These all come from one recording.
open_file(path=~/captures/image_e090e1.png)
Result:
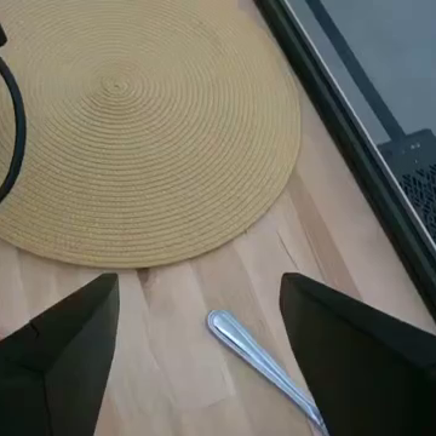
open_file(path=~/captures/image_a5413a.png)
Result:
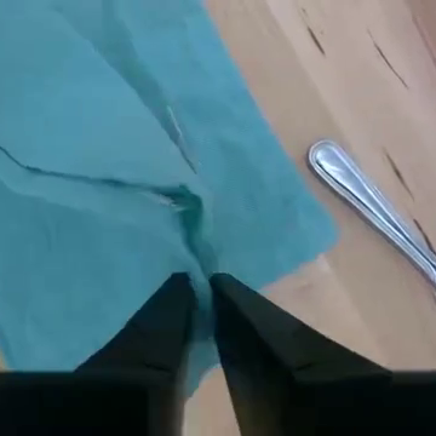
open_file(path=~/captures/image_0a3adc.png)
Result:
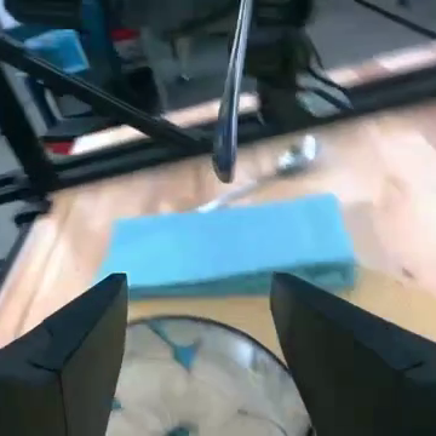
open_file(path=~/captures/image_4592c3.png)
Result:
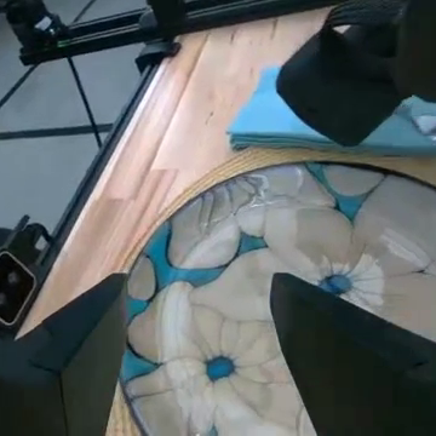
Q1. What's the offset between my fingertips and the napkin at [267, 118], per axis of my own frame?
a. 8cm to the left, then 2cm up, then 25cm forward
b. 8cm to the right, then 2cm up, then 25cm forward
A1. b. 8cm to the right, then 2cm up, then 25cm forward

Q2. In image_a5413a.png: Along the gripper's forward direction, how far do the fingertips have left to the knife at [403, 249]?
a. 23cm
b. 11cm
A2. b. 11cm

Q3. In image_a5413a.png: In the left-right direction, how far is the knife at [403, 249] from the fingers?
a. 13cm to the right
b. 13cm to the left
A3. a. 13cm to the right

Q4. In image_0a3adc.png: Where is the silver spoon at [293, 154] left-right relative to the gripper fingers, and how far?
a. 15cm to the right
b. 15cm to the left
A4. a. 15cm to the right

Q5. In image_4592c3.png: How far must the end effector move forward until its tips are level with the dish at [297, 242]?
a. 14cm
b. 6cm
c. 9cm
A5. a. 14cm

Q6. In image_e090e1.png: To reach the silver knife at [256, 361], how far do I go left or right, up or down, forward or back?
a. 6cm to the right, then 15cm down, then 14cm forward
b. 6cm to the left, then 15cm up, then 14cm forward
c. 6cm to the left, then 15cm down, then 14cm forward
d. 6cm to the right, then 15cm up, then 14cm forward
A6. a. 6cm to the right, then 15cm down, then 14cm forward

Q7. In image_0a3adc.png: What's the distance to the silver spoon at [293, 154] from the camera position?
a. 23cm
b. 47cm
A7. b. 47cm

